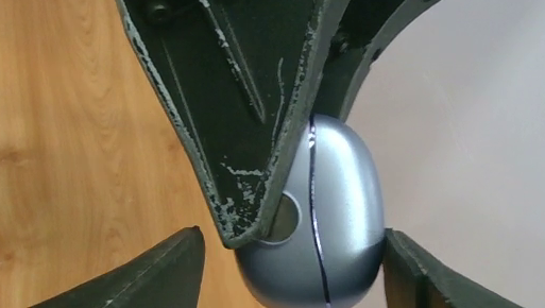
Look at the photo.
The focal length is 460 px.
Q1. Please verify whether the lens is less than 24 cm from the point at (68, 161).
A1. no

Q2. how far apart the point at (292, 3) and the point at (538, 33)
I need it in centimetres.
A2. 48.9

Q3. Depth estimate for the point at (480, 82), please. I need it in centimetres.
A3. 54.7

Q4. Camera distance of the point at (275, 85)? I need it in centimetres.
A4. 12.8

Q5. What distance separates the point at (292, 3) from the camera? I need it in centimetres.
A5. 13.0

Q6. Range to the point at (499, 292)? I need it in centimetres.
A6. 50.1

